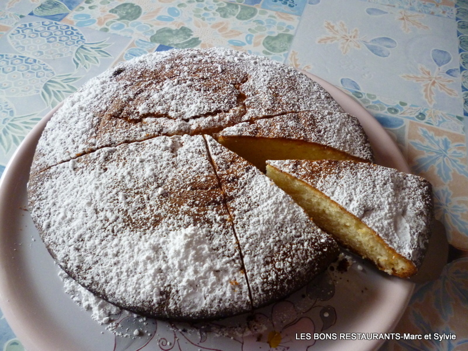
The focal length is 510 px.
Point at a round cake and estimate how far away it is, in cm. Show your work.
Pixel: (182, 184)
Edges: (33, 214), (370, 147)
Size in pixels = sqrt((370 - 33)^2 + (214 - 147)^2) = 344 px
Actual size ≈ 22.9 cm
Distance = focal length * actual size / size in pixels = 510 * 22.9 / 344 = 34.0 cm
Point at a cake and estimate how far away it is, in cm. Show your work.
Pixel: (364, 207)
Edges: (269, 161), (427, 240)
Size in pixels = sqrt((427 - 269)^2 + (240 - 161)^2) = 177 px
Actual size ≈ 11.8 cm
Distance = focal length * actual size / size in pixels = 510 * 11.8 / 177 = 34.0 cm
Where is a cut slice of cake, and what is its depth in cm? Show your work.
Pixel: (144, 228)
Edges: (44, 170), (248, 289)
Size in pixels = sqrt((248 - 44)^2 + (289 - 170)^2) = 236 px
Actual size ≈ 15.0 cm
Distance = focal length * actual size / size in pixels = 510 * 15.0 / 236 = 32.4 cm
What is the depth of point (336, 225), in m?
0.352
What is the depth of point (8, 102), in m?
0.470
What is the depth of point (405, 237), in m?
0.329
